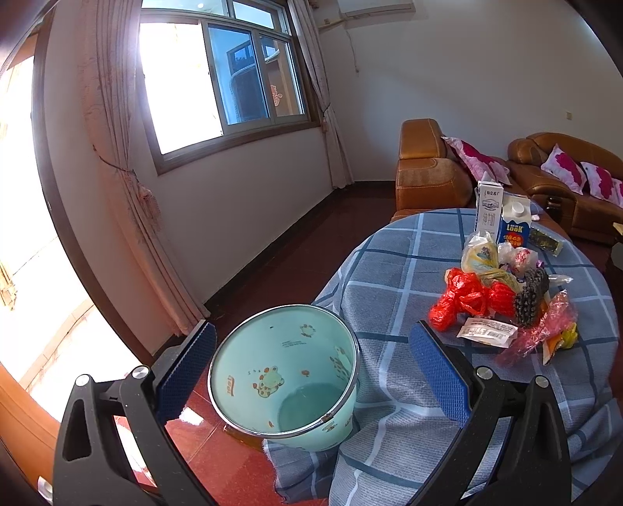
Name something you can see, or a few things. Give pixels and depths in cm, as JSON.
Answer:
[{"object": "mint-green bin", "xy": [284, 374], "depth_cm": 45.0}]

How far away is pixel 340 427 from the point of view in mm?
285

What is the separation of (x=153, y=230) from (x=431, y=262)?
101.0 cm

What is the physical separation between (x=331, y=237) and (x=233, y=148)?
104.3cm

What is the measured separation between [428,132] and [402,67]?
1350 millimetres

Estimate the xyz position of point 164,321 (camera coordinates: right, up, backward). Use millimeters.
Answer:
(-744, -330, -1012)

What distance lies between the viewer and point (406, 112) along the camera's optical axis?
6.948 ft

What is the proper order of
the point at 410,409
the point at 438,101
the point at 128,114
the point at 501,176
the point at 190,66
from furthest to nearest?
1. the point at 438,101
2. the point at 501,176
3. the point at 190,66
4. the point at 128,114
5. the point at 410,409

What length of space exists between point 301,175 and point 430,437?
2.145 m

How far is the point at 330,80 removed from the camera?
2205mm

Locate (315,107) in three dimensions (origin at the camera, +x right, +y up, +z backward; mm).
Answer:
(35, 1576, -2195)

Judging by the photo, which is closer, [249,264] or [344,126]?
[249,264]

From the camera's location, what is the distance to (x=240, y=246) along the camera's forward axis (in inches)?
60.12

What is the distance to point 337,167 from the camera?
8.325ft

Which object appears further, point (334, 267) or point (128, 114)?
point (334, 267)

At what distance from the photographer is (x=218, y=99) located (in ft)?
4.028

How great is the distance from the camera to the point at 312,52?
179.6 centimetres

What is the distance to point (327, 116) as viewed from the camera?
2.239 metres
